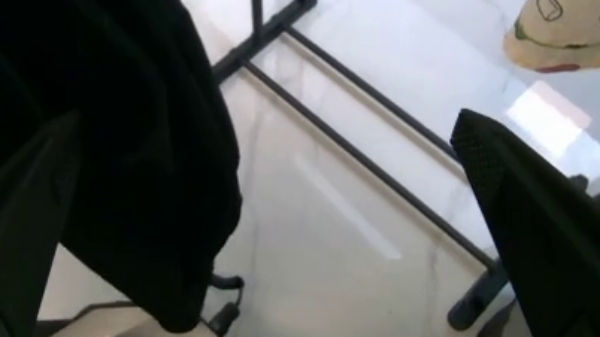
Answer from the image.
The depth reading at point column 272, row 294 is 96.2 centimeters.
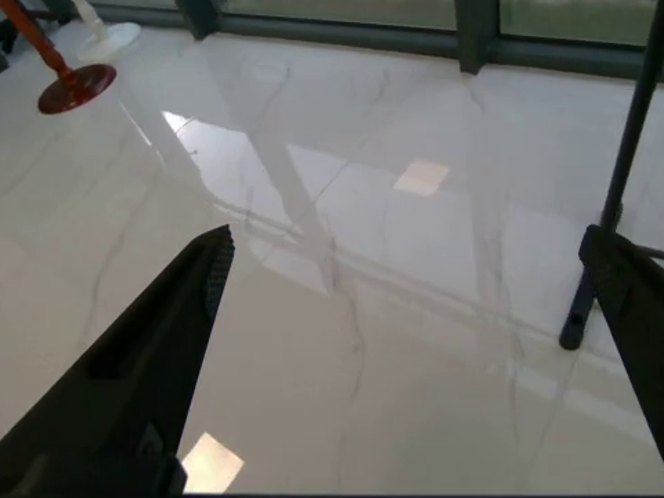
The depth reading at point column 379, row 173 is 131.7 centimeters.
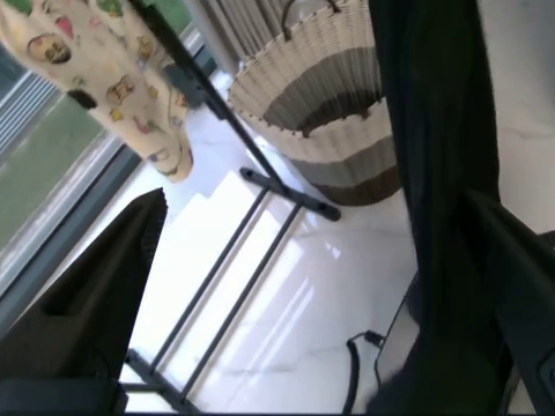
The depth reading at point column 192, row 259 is 128.8 centimeters.
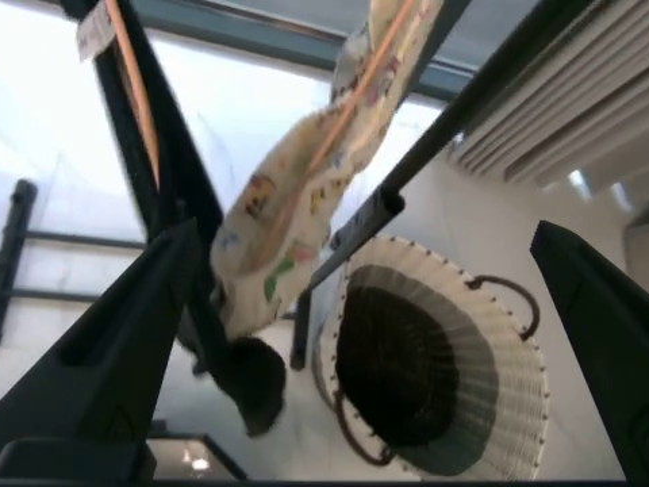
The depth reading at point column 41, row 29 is 117.7 centimeters.
